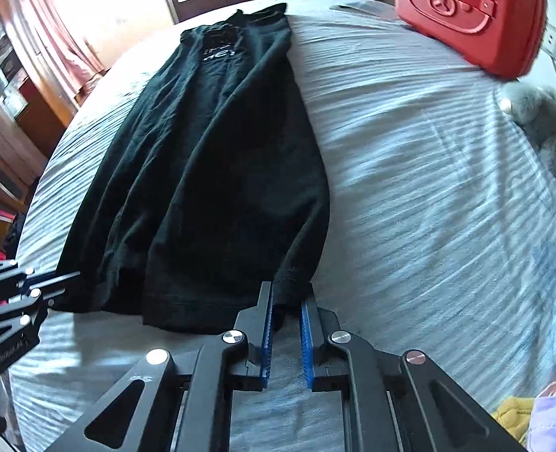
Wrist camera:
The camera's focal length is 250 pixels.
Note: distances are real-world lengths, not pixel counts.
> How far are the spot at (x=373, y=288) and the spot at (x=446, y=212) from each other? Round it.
7 centimetres
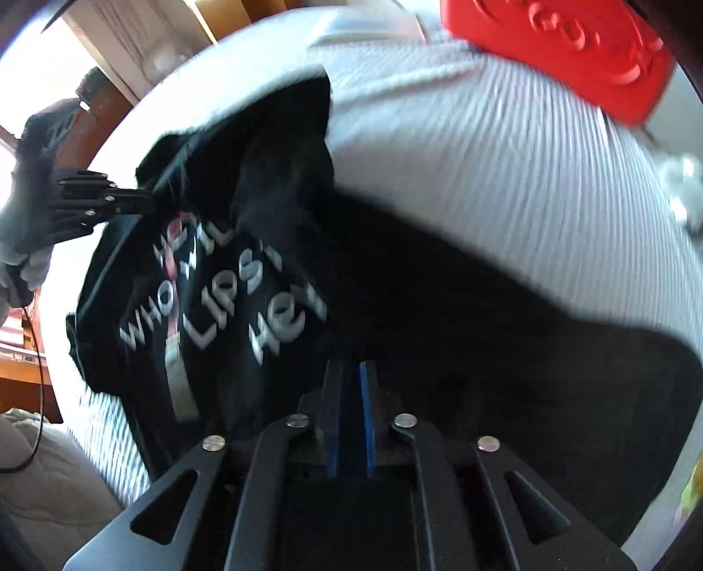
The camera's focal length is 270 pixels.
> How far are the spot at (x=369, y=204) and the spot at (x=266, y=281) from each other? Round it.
9 centimetres
